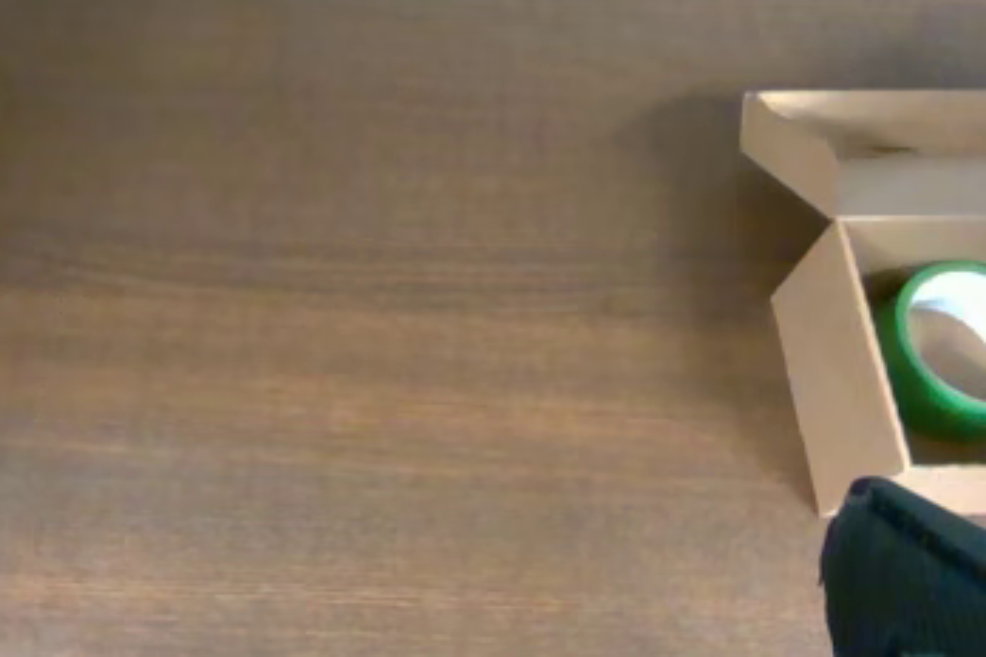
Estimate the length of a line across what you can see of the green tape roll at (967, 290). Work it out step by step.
Actual size ≈ 9.6 cm
Edges: (941, 434), (965, 266)
Apparent size = √((965 - 941)² + (434 - 266)²) = 170 px
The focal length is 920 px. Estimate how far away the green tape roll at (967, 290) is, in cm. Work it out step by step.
Depth = focal length × actual size / apparent size = 920 × 9.6 / 170 = 52.0 cm
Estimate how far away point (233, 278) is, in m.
0.582
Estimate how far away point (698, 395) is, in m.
0.539
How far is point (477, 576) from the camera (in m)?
0.491
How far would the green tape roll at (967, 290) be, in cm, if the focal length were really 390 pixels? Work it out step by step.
Depth = focal length × actual size / apparent size = 390 × 9.6 / 170 = 22.0 cm
